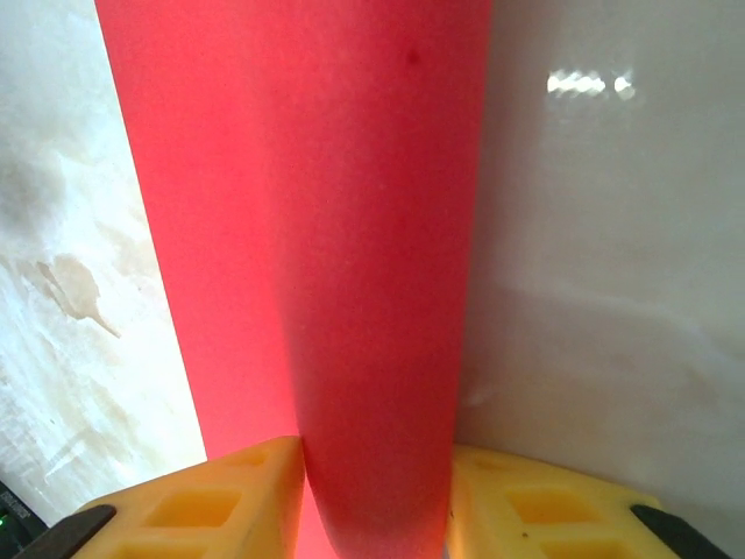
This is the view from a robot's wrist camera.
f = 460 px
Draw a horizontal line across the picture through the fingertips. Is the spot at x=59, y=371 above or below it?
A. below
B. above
B. above
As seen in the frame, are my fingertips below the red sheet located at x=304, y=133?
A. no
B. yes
B. yes
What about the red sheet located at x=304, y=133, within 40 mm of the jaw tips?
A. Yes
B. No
B. No
